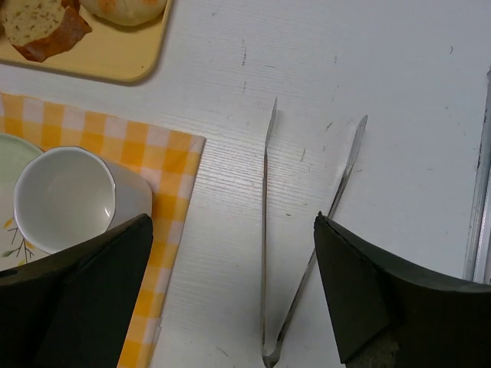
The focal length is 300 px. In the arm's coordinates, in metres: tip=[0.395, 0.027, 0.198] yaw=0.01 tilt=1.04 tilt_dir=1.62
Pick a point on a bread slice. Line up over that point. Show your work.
Bread slice: pixel (43, 28)
Where the gripper would land: (250, 228)
Gap right in the picture ~ -0.237 m
Gap up in the picture ~ 0.225 m
Picture right, in the arm's axes = (cos(yaw), sin(yaw)) = (cos(0.01), sin(0.01)) = (1.000, 0.010)
Picture up, in the arm's axes = (-sin(yaw), cos(yaw)) = (-0.010, 1.000)
Move = gap right * picture right + gap up * picture up = -0.237 * (1.000, 0.010) + 0.225 * (-0.010, 1.000) = (-0.239, 0.223) m
Target = tip + move = (0.395, 0.027) + (-0.239, 0.223) = (0.156, 0.250) m
Distance to move = sqrt((-0.239)**2 + 0.223**2) = 0.327 m
Lined up before the move (within 0.02 m)? 0.327 >= 0.02, so no
